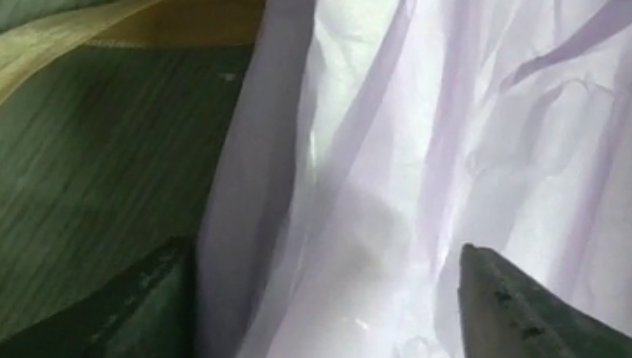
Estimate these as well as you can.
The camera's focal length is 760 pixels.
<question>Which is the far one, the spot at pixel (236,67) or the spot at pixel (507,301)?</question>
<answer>the spot at pixel (236,67)</answer>
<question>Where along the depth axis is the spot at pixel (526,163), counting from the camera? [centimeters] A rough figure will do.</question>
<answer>18 cm</answer>
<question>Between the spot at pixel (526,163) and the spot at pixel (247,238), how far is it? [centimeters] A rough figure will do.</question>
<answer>8 cm</answer>
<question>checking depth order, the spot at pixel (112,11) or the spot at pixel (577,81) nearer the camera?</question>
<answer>the spot at pixel (112,11)</answer>
